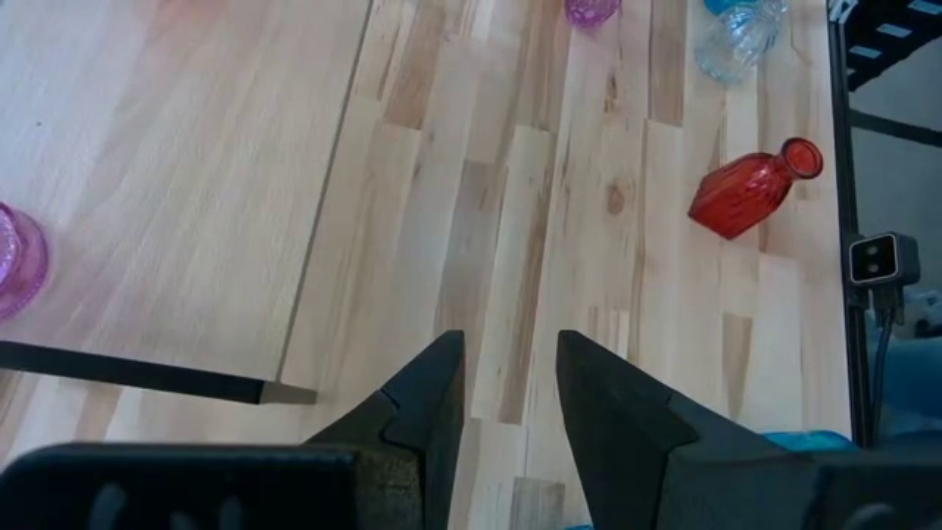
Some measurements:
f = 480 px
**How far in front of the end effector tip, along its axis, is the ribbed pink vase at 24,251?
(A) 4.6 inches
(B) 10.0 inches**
A

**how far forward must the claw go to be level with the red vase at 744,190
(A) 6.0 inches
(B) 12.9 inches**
B

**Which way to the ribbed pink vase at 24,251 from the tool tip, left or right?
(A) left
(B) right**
A

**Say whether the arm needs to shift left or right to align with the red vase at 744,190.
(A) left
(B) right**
B

